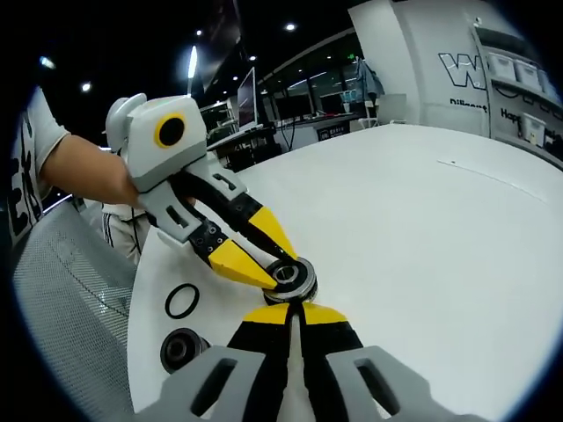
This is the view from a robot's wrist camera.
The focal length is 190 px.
Q: What is the distance between the camera and the held wheel at 291,276 in centimetres? A rough figure will do.
A: ~13 cm
Q: Work out how far pixel 413,192 is from the camera's viewpoint. Report lengths in centimetres. A rough figure will do.
A: ~21 cm
Q: How far does the camera sit from pixel 223,104 in centimetres? A rough figure will do.
A: ~411 cm
